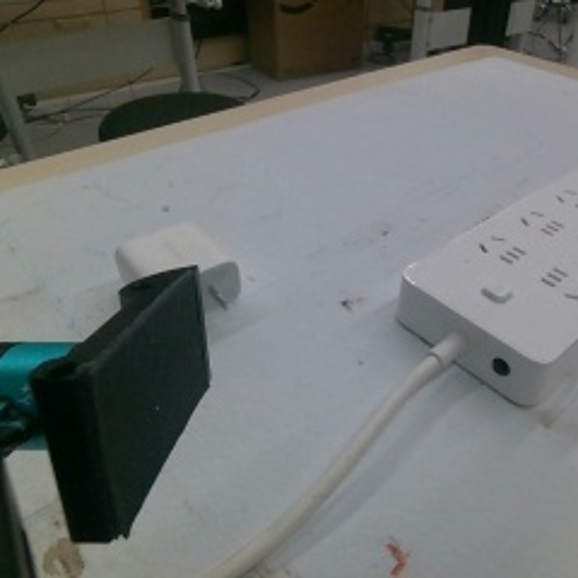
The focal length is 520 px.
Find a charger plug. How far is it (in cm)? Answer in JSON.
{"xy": [174, 246], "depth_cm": 27.6}
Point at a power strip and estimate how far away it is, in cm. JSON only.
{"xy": [526, 282], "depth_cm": 26.2}
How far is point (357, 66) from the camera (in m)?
2.797
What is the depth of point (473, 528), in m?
0.193
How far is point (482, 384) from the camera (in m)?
0.248
